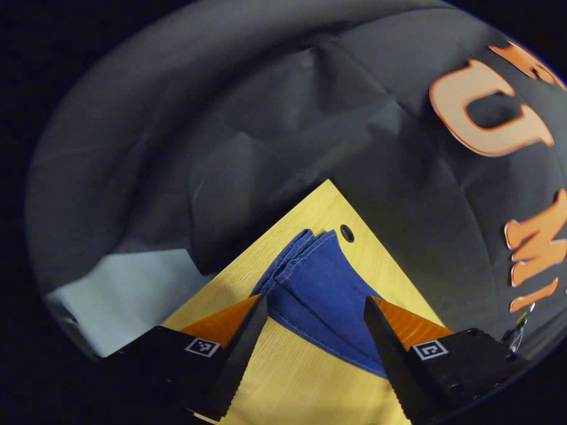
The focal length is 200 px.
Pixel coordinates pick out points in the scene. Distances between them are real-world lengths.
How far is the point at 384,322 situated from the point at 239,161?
55.3cm

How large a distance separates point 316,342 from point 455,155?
0.577m

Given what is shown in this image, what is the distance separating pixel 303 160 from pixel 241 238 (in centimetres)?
39.2

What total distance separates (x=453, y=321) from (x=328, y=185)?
0.990 meters

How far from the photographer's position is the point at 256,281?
0.276 meters

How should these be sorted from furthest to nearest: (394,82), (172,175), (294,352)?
(172,175) → (394,82) → (294,352)

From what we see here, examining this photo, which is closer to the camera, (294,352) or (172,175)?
(294,352)

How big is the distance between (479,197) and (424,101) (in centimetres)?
33.5

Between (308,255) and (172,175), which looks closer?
(308,255)

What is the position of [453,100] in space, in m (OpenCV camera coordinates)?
(0.418, -0.346, 0.284)

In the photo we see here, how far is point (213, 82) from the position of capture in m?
0.290

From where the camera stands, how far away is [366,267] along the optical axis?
488 mm

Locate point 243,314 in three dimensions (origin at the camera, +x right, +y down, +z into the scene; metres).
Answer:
(-0.030, 0.077, 0.115)

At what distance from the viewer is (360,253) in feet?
1.667

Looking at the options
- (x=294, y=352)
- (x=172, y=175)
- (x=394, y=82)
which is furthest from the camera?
(x=172, y=175)

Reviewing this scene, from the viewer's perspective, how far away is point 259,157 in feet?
1.832

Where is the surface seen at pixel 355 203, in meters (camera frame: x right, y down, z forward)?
(0.227, -0.033, 0.596)

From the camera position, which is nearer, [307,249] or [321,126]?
[307,249]

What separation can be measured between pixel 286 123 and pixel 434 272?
2.485 feet

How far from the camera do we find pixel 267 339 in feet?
0.734

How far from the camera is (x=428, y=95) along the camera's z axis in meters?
0.313

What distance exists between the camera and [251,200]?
2.071 ft

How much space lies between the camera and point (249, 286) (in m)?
0.263
